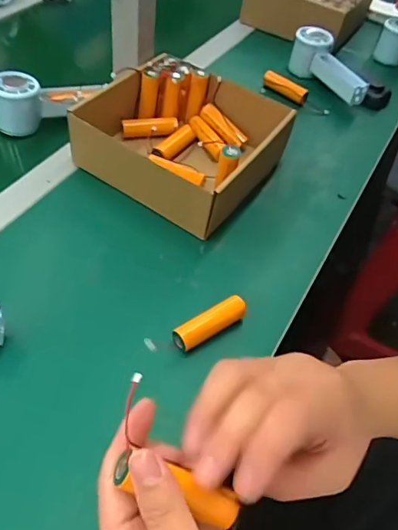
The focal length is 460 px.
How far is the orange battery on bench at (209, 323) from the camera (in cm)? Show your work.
Endpoints: (174, 344), (245, 302)
Real size ≈ 7.5 cm
Size in the image = √((245 − 174)² + (344 − 302)²) = 82 px
Distance from the camera = focal length × real size ÷ size in the image = 460 × 7.5 ÷ 82 = 42.1 cm
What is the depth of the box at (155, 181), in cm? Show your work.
Endpoints: (80, 101), (246, 200)
Real size ≈ 22.7 cm
Size in the image = √((246 − 80)² + (200 − 101)²) = 193 px
Distance from the camera = focal length × real size ÷ size in the image = 460 × 22.7 ÷ 193 = 54.1 cm
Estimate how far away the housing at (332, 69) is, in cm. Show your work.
Endpoints: (293, 43), (390, 96)
Real size ≈ 16.7 cm
Size in the image = √((390 − 293)² + (96 − 43)²) = 111 px
Distance from the camera = focal length × real size ÷ size in the image = 460 × 16.7 ÷ 111 = 69.2 cm
